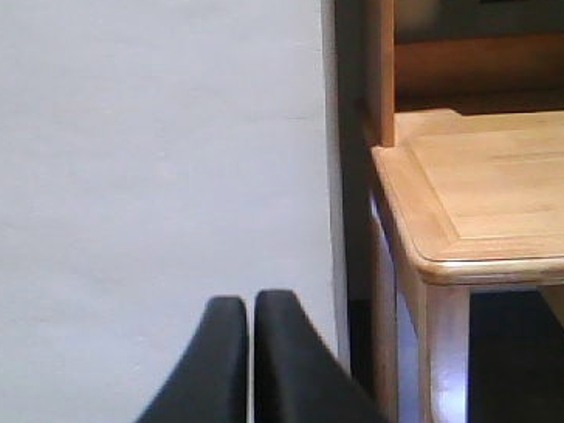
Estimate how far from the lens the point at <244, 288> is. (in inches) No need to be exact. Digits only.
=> 38
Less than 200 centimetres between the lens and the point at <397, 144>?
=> yes
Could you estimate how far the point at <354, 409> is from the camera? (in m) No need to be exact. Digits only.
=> 0.09
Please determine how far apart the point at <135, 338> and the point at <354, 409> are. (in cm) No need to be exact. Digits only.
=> 94
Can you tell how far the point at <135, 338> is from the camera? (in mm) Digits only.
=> 991
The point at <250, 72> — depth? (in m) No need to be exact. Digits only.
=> 0.85
